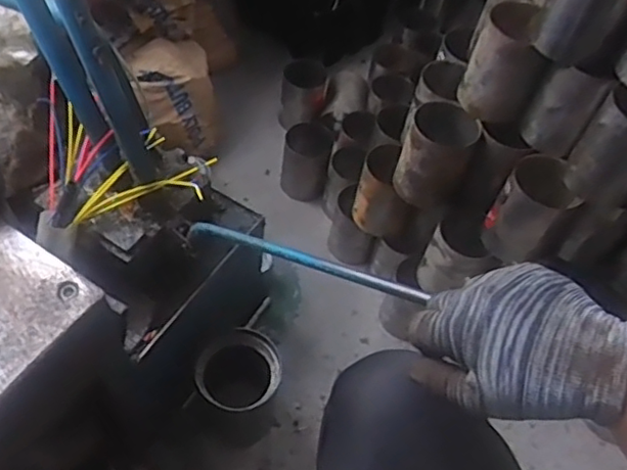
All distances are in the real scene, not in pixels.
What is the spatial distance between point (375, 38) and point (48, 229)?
104.1 cm

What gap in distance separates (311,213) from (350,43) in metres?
0.489

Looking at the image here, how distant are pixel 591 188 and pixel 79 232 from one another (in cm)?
61.8

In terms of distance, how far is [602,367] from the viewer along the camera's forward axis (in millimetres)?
380

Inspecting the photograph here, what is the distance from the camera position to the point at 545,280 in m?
0.420

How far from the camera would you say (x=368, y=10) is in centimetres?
145.1

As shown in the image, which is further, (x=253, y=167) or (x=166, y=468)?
(x=253, y=167)

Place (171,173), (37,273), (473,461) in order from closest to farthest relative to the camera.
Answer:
1. (473,461)
2. (37,273)
3. (171,173)

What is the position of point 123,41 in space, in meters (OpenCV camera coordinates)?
(-0.362, -0.369, 1.160)

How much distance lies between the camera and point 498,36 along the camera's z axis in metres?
0.775

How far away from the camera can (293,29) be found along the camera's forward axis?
4.770 feet

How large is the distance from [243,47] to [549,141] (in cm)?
81.7

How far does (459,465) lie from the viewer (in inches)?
20.64

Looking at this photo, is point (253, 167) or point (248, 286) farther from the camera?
point (253, 167)

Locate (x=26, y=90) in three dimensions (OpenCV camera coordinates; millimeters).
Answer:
(-354, -178, 744)

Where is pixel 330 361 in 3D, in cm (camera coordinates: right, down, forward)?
(2.9, 21.2, 104.4)

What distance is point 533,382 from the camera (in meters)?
0.388

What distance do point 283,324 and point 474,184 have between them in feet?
1.354

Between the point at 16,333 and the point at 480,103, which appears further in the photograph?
the point at 480,103

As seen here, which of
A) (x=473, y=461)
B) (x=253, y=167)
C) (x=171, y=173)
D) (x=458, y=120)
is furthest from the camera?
(x=253, y=167)

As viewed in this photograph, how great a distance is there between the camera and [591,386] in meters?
0.379

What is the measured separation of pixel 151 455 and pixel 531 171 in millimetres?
660

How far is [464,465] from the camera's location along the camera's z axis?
525 mm
